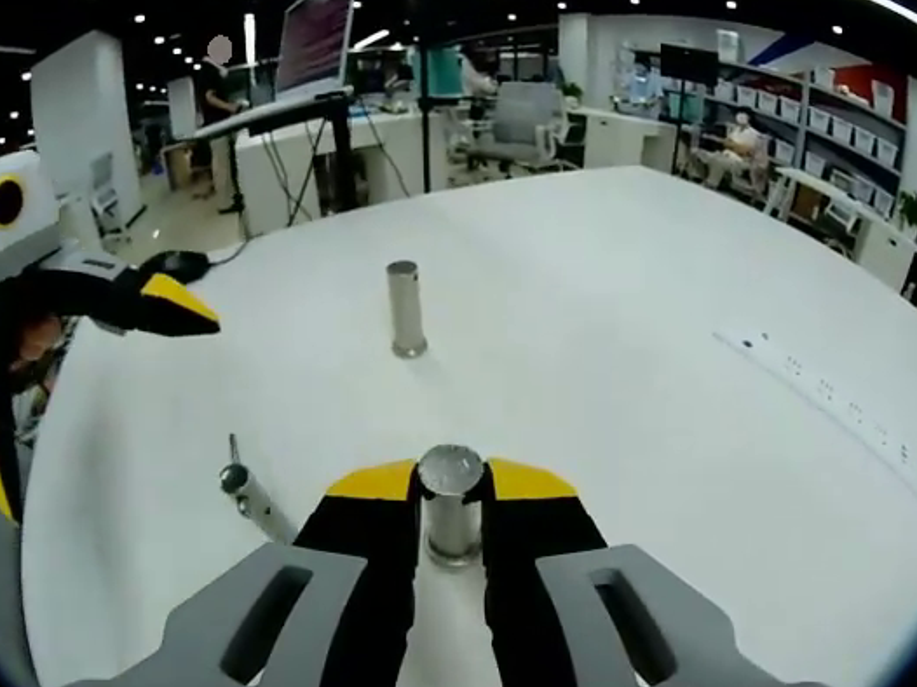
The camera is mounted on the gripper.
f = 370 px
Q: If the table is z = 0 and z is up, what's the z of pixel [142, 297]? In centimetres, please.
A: Relative to the table, the height of pixel [142, 297] is 9.9 centimetres.
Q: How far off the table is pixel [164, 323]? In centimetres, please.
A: Measured up from the table, pixel [164, 323] is at 8.4 centimetres.
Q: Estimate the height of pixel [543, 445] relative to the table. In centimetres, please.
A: Pixel [543, 445] is 0.0 centimetres above the table.
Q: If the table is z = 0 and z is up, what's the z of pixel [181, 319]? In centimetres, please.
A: Relative to the table, the height of pixel [181, 319] is 8.5 centimetres.
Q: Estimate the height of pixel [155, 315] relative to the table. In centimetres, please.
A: Measured up from the table, pixel [155, 315] is at 9.0 centimetres.
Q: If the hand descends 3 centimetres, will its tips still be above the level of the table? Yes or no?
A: Yes
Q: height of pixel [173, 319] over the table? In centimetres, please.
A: Pixel [173, 319] is 8.6 centimetres above the table.
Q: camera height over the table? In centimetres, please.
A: The camera is 16.9 centimetres above the table.
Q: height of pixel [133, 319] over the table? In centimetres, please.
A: Relative to the table, the height of pixel [133, 319] is 8.8 centimetres.
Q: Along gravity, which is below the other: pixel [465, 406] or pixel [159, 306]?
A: The one that's lower is pixel [465, 406].
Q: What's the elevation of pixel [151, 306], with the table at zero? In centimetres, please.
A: Pixel [151, 306] is 9.4 centimetres above the table.
